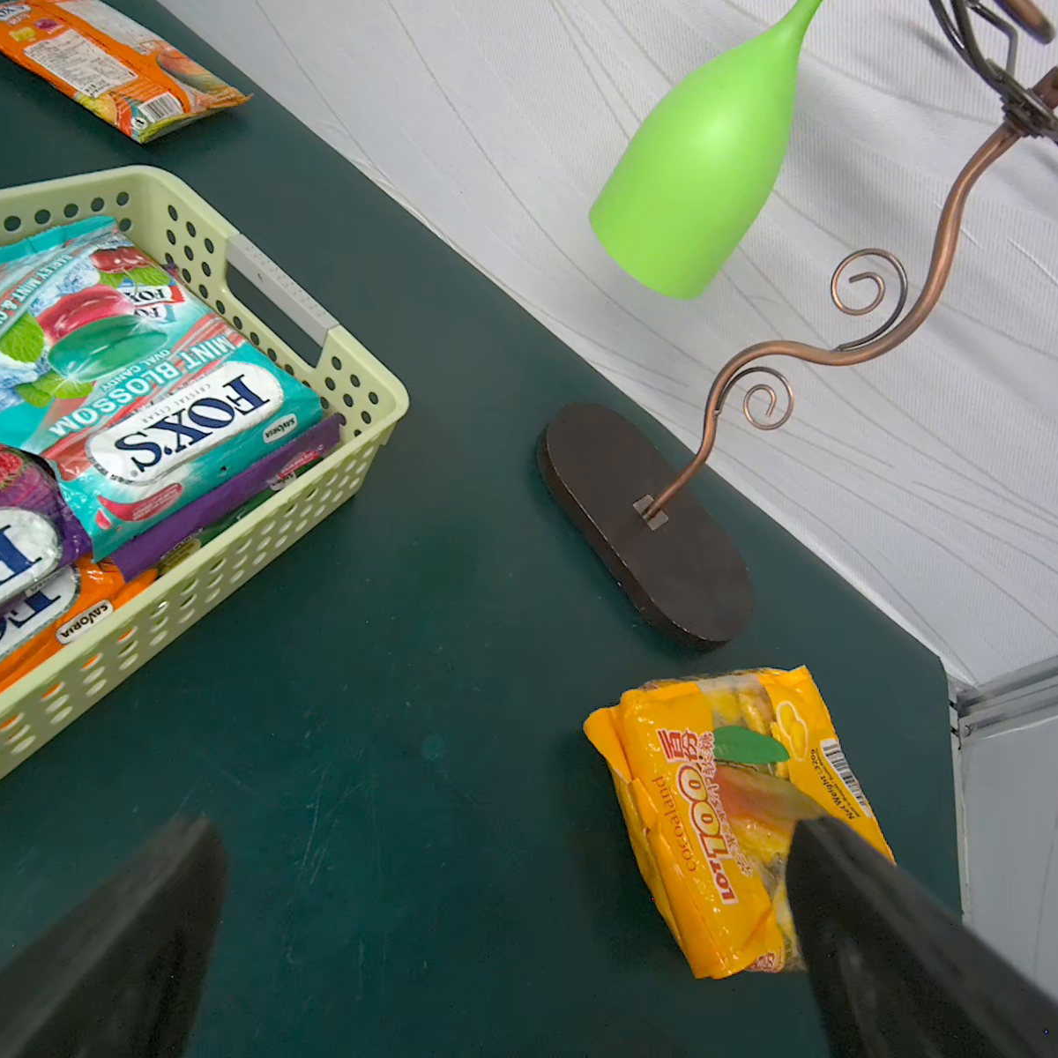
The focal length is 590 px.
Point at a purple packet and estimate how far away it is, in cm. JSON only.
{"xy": [275, 468], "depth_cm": 33.7}
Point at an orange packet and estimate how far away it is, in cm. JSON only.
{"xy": [75, 41], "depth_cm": 48.6}
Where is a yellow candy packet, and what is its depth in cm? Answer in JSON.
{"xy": [716, 806], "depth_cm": 33.4}
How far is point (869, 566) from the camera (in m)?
0.588
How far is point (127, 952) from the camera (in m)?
0.073
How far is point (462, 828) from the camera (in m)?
0.319
